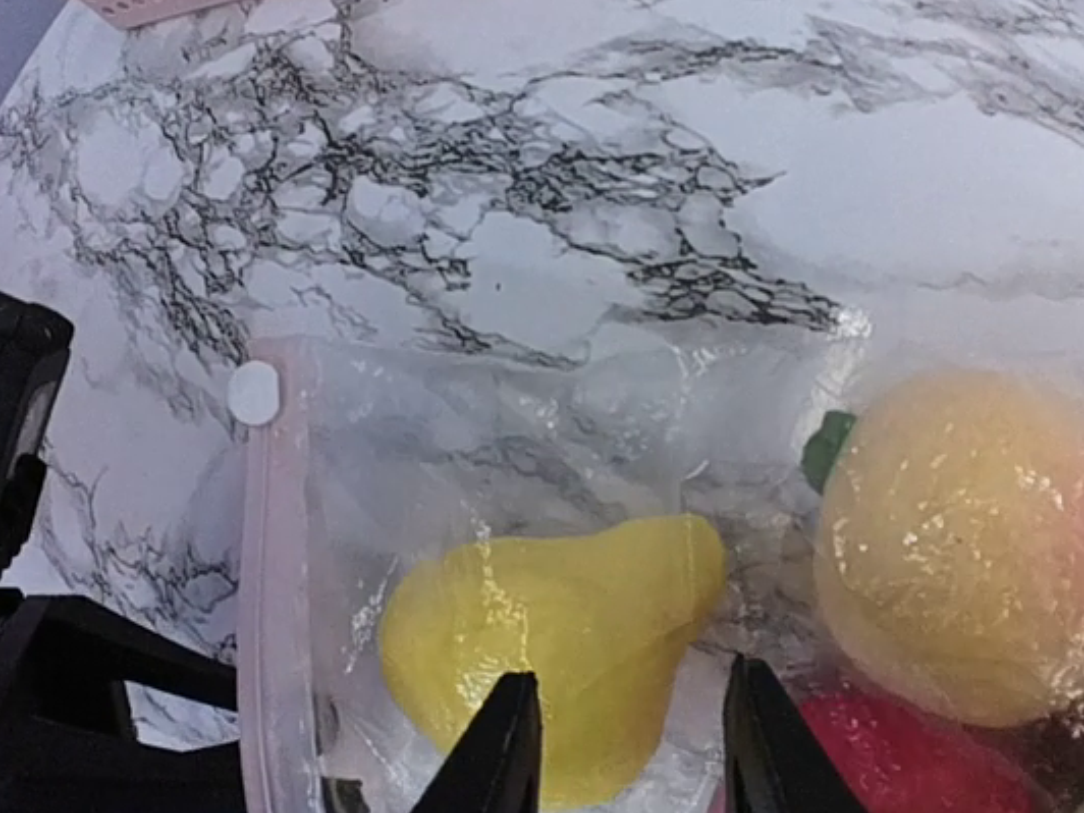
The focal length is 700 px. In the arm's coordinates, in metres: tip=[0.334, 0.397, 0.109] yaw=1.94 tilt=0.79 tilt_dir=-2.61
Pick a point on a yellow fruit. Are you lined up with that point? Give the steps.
Yellow fruit: pixel (602, 612)
Going straight down, the gripper lands at: (668, 650)
Error right in the image ≈ -0.013 m
Error up in the image ≈ 0.010 m
Image right, in the arm's axes = (cos(yaw), sin(yaw)) = (cos(1.94), sin(1.94)) = (-0.361, 0.933)
Image up, in the arm's axes = (-sin(yaw), cos(yaw)) = (-0.933, -0.361)
Move = error right · image right + error up · image up = -0.013 · (-0.361, 0.933) + 0.010 · (-0.933, -0.361) = (-0.005, -0.016) m
New position = tip + move = (0.334, 0.397) + (-0.005, -0.016) = (0.329, 0.381) m
Length of the move = √((-0.005)² + (-0.016)²) = 0.017 m
Lined up (within 0.02 m)? 0.017 < 0.02, so yes
